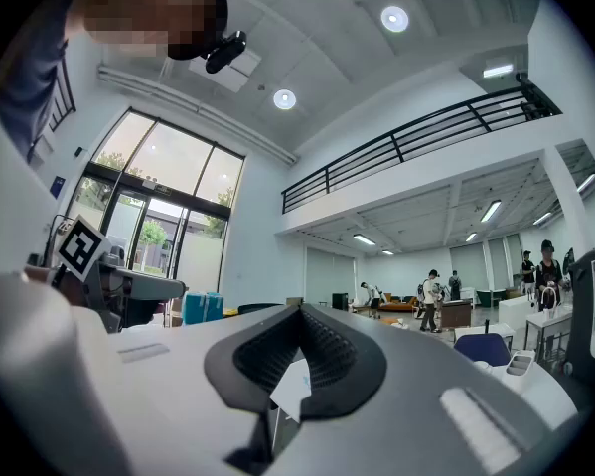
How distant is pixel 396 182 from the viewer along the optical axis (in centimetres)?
175.7

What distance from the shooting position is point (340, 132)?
304.6cm

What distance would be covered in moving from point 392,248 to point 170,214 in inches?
272.22

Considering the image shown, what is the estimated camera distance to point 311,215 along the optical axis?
2.932 m

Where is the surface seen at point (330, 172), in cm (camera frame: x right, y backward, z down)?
(68.7, -293.5, -137.8)

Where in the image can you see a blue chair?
(484, 349)

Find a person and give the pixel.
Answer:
[547, 276]

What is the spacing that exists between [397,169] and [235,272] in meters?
3.442

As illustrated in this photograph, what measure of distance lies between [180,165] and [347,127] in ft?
13.070

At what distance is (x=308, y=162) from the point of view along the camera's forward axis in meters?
3.753

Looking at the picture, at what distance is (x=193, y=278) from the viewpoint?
2.661 m

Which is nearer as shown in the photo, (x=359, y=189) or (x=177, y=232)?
(x=359, y=189)

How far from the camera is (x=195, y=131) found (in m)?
2.924

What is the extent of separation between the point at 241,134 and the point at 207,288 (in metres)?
3.778

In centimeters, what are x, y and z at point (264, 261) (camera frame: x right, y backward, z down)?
(-77.5, -348.6, 56.7)

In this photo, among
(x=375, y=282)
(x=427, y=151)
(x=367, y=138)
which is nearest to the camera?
(x=427, y=151)

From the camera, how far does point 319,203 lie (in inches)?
111.03

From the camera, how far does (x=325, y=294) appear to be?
15.441ft

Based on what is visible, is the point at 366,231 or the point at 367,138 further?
the point at 366,231
